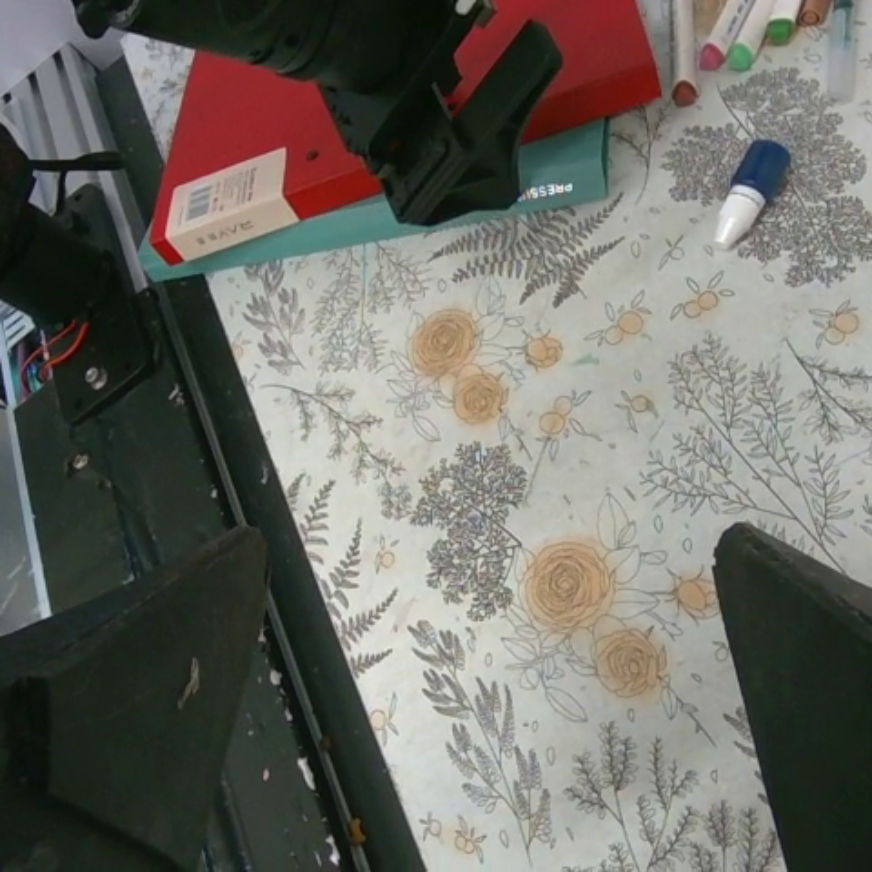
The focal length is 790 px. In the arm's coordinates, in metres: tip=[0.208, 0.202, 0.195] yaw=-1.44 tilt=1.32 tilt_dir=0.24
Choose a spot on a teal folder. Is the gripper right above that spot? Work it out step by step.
Teal folder: at (564, 177)
Spot straight below the gripper: (675, 674)
Gap right in the picture ≈ -0.030 m
Gap up in the picture ≈ 0.249 m
Picture right, in the arm's axes = (cos(yaw), sin(yaw)) = (cos(-1.44), sin(-1.44)) = (0.130, -0.991)
Picture up, in the arm's axes = (-sin(yaw), cos(yaw)) = (0.991, 0.130)
Move = gap right × picture right + gap up × picture up = -0.030 × (0.130, -0.991) + 0.249 × (0.991, 0.130) = (0.243, 0.062) m
Goal = tip + move = (0.208, 0.202) + (0.243, 0.062) = (0.451, 0.264) m
Distance to move = √(0.243² + 0.062²) = 0.251 m
Lined up (within 0.02 m)? 0.251 ≥ 0.02, so no
